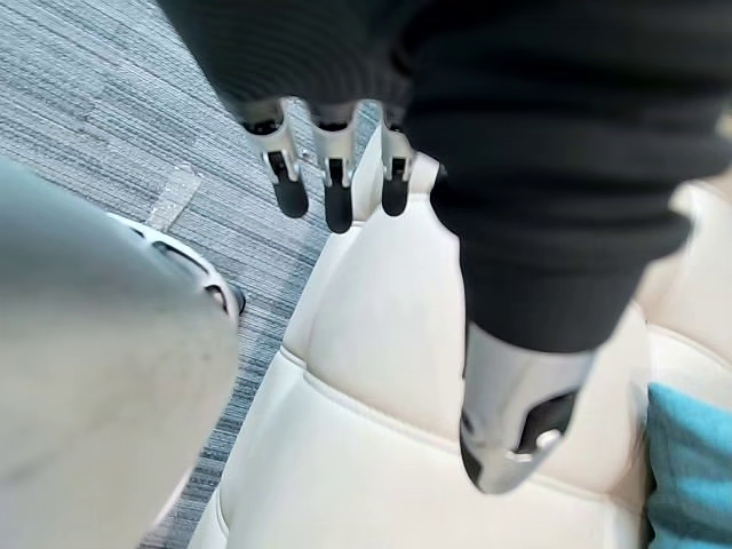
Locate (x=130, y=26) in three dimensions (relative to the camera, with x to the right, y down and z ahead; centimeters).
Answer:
(-39.5, -41.4, 56.3)

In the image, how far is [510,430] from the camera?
7.6 cm

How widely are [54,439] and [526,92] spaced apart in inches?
7.23

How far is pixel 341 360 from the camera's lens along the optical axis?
336 millimetres

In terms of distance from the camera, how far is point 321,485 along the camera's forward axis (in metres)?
0.287

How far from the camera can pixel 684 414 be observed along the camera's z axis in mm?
347

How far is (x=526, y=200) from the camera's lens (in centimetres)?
5.4

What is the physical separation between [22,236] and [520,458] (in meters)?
0.192

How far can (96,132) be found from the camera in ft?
1.760

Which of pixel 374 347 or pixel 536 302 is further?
pixel 374 347

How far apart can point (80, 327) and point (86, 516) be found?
0.078 m

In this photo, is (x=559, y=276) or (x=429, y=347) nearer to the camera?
(x=559, y=276)

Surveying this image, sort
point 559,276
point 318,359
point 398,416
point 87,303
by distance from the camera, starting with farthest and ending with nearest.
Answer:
point 318,359 → point 398,416 → point 87,303 → point 559,276

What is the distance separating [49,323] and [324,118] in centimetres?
13.1

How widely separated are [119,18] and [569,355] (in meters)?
0.797

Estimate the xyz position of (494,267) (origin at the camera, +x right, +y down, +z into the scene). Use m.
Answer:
(0.021, -0.003, 0.062)

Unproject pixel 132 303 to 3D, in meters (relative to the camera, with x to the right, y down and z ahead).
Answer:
(-0.117, 0.010, 0.168)

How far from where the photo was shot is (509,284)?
6.1 centimetres

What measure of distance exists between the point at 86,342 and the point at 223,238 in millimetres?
481

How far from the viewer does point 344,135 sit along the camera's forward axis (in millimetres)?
150

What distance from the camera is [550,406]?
71 millimetres

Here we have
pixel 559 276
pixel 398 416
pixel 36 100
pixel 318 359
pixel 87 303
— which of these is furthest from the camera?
pixel 36 100

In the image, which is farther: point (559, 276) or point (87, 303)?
point (87, 303)
